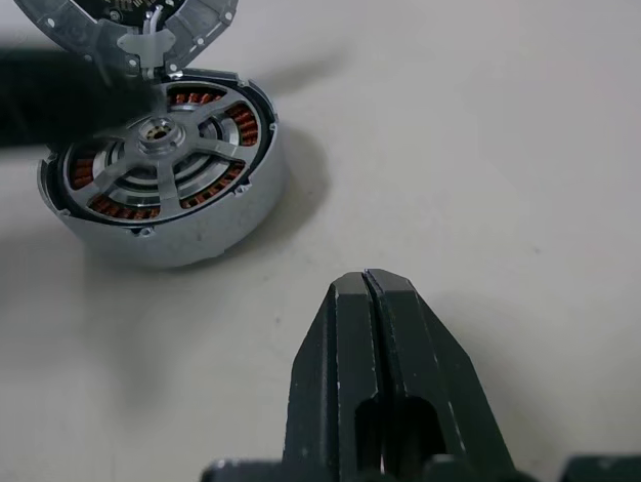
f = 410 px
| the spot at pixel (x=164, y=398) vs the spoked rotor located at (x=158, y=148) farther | The spoked rotor located at (x=158, y=148) |
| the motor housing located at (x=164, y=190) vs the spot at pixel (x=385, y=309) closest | The spot at pixel (x=385, y=309) |
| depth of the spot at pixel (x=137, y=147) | 6.1 inches |
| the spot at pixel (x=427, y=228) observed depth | 6.3 inches |
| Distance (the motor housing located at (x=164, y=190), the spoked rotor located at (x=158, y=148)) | 0.8 inches |
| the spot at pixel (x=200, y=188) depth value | 5.8 inches |
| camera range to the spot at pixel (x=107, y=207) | 5.7 inches |
